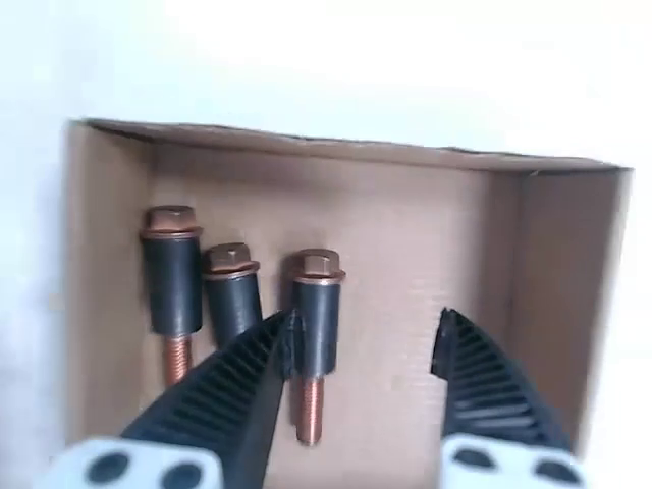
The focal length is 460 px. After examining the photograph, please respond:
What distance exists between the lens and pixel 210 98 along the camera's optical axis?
6.30 inches

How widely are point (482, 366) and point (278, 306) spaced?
0.088 m

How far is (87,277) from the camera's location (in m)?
0.128

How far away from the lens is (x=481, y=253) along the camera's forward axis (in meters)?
0.174

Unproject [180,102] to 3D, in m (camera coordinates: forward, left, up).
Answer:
(0.159, 0.053, 0.049)

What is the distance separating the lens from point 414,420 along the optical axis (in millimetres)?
184

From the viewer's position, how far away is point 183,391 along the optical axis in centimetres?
9.3

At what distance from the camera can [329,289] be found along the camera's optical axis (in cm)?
14.9

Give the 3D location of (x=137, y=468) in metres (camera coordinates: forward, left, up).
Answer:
(0.070, 0.030, -0.034)

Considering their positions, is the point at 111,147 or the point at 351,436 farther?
the point at 351,436

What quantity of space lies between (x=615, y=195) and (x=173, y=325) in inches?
5.46

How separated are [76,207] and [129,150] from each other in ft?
0.093

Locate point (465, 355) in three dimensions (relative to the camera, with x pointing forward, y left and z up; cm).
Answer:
(10.6, -3.0, -2.5)

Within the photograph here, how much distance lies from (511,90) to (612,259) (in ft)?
0.245

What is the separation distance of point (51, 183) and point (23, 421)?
91mm

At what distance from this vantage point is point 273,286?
0.559 ft

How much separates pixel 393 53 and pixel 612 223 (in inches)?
3.57

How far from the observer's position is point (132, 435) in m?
0.081

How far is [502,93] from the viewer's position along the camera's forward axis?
0.169 m
